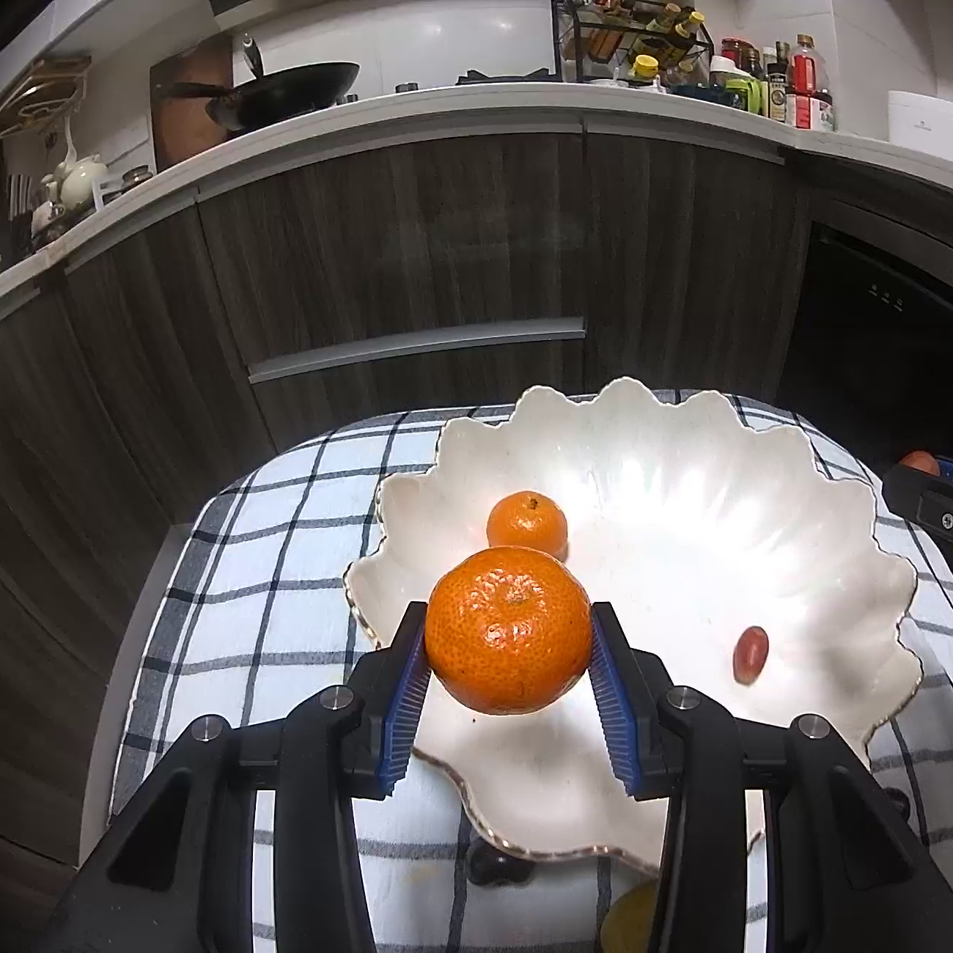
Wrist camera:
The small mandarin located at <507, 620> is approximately 4cm in width.
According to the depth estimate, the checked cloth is 24cm from the camera.
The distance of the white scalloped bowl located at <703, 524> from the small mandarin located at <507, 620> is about 22cm.
